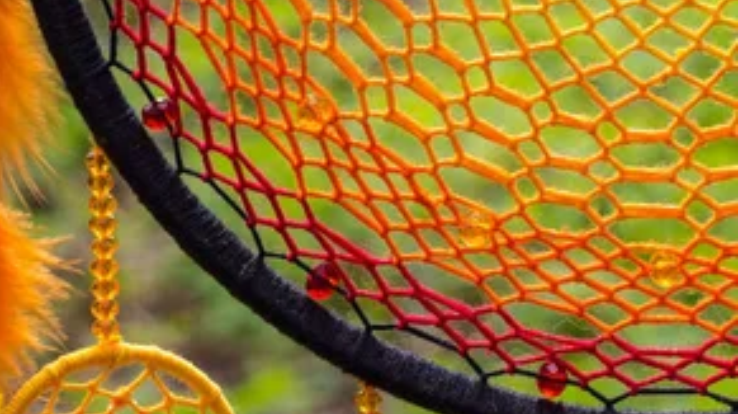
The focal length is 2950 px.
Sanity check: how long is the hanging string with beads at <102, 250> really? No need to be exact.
3 centimetres
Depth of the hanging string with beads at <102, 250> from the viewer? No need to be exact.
46 centimetres
